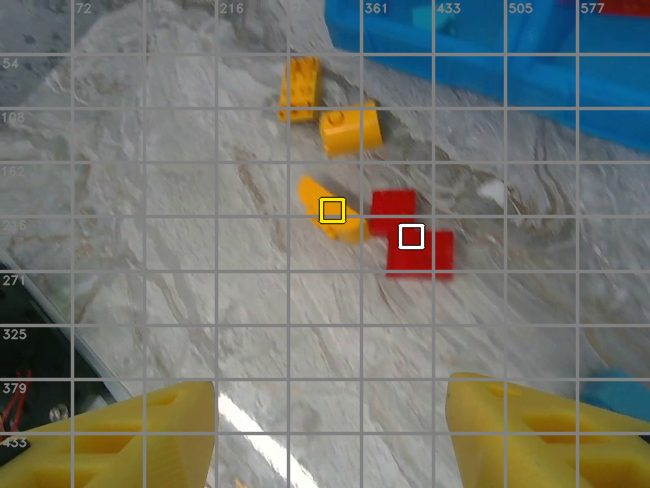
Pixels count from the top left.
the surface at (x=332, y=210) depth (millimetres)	287
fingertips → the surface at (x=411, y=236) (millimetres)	200
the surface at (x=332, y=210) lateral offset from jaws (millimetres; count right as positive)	+4
